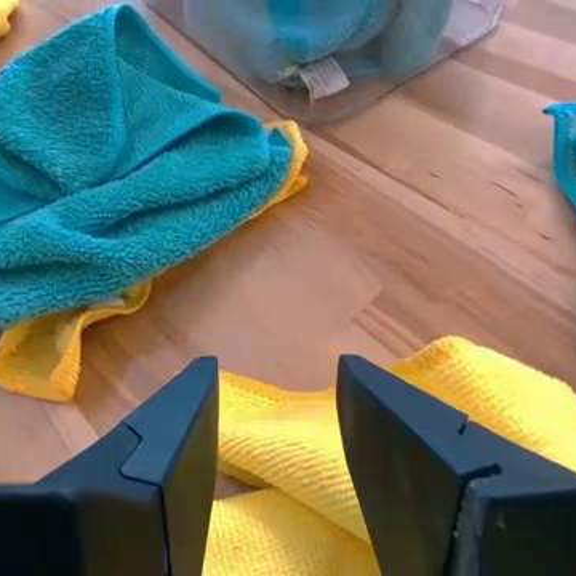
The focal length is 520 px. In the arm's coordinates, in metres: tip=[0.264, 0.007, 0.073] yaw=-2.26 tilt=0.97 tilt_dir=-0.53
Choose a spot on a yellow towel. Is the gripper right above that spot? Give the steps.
Yellow towel: pixel (509, 400)
Where the gripper would land: (308, 451)
Offset right in the image ≈ 0.057 m
Offset up in the image ≈ 0.009 m
Image right, in the arm's axes = (cos(yaw), sin(yaw)) = (cos(-2.26), sin(-2.26)) = (-0.636, -0.772)
Image up, in the arm's axes = (-sin(yaw), cos(yaw)) = (0.772, -0.636)
Move = offset right × image right + offset up × image up = 0.057 × (-0.636, -0.772) + 0.009 × (0.772, -0.636) = (-0.029, -0.050) m
Target = tip + move = (0.264, 0.007) + (-0.029, -0.050) = (0.235, -0.043) m
Length of the move = √((-0.029)² + (-0.050)²) = 0.058 m
Lined up (within 0.02 m)? 0.058 ≥ 0.02, so no
